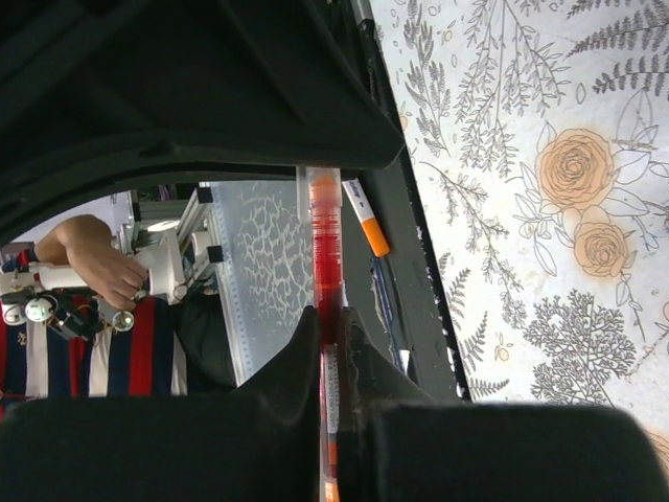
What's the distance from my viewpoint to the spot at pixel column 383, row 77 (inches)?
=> I'd estimate 13.6 inches.
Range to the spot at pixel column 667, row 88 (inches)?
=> Depth: 7.2 inches.
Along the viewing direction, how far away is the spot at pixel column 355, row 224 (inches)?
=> Its depth is about 15.6 inches.
